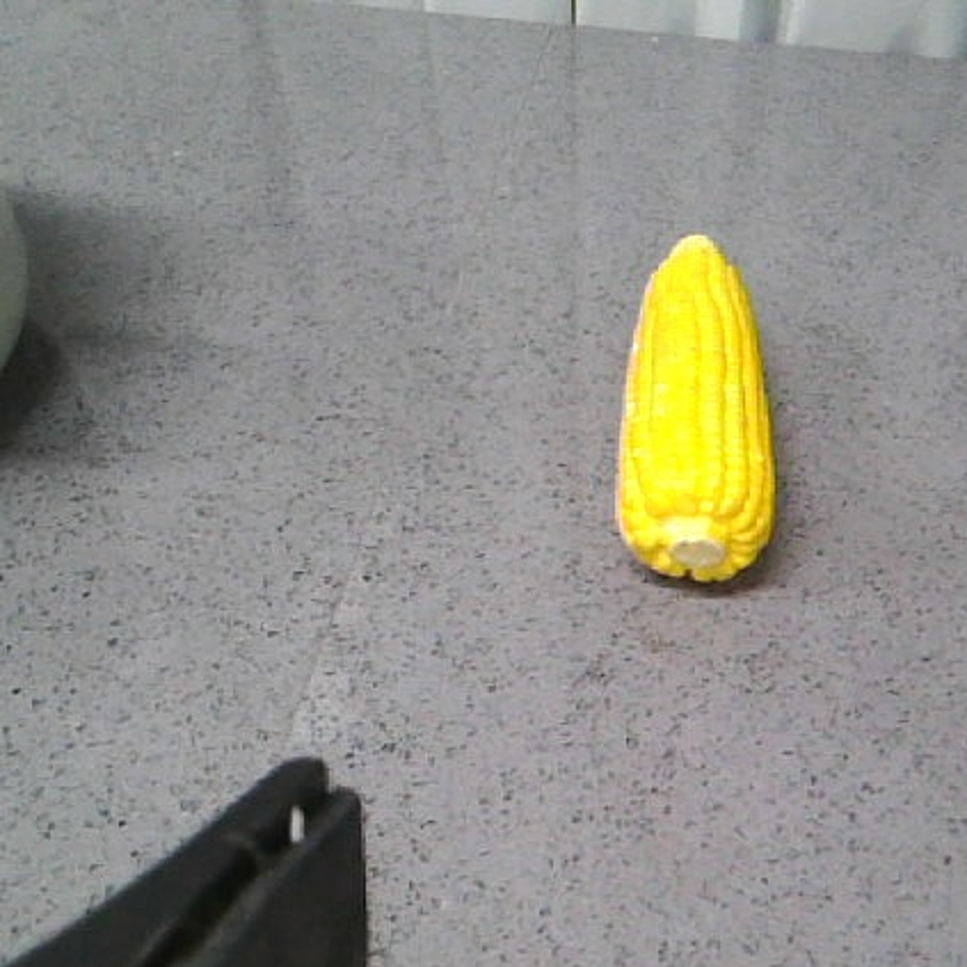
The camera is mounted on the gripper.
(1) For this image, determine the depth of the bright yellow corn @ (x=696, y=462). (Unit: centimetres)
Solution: 34.9 centimetres
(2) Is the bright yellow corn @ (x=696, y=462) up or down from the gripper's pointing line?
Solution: down
